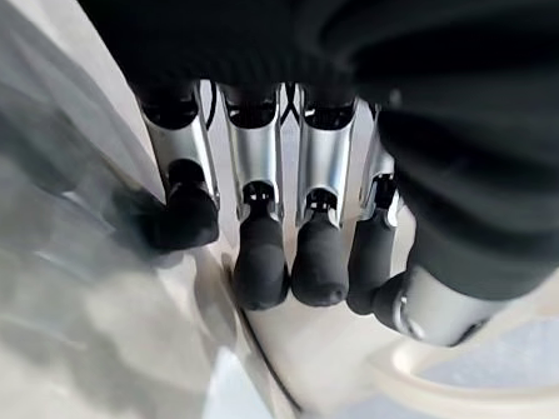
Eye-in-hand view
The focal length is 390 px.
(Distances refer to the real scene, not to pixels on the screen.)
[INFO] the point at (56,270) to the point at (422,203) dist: 6.6 cm
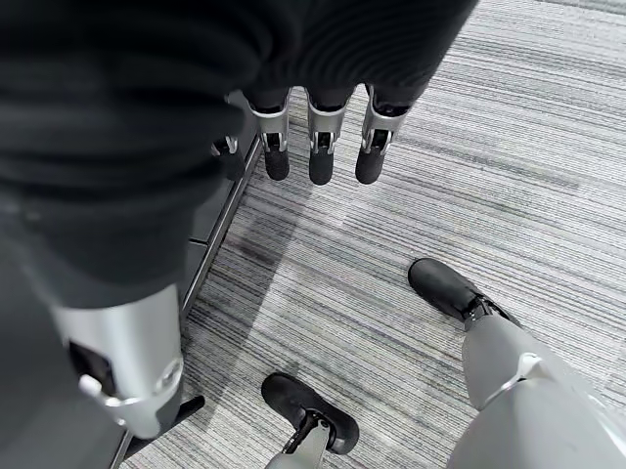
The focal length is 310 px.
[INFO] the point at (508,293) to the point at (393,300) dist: 17.8 cm
